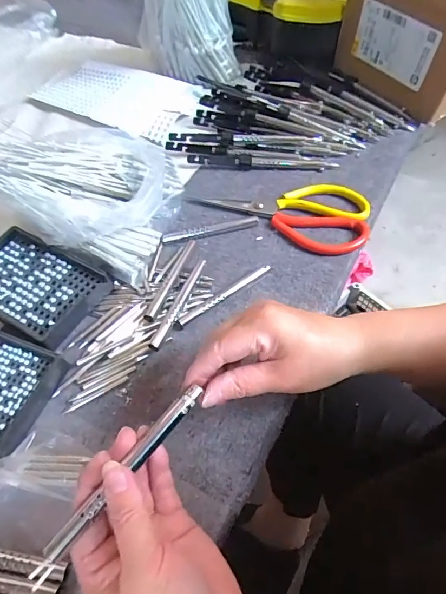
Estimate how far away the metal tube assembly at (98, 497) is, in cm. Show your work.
Edge pixels: (197, 384), (30, 579)
True size: about 15.3 cm
Size in the image = sqrt((197 - 30)^2 + (579 - 384)^2) = 257 px
Focal length: about 390 px
Depth = focal length * true size / size in the image = 390 * 15.3 / 257 = 23.2 cm
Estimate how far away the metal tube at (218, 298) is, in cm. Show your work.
Edge pixels: (176, 326), (269, 265)
True size: about 11.1 cm
Size in the image = sqrt((269 - 176)^2 + (326 - 265)^2) = 111 px
Depth = focal length * true size / size in the image = 390 * 11.1 / 111 = 39.0 cm
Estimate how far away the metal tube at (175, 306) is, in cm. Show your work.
Edge pixels: (204, 260), (152, 349)
True size: about 10.3 cm
Size in the image = sqrt((204 - 152)^2 + (349 - 260)^2) = 103 px
Depth = focal length * true size / size in the image = 390 * 10.3 / 103 = 39.0 cm
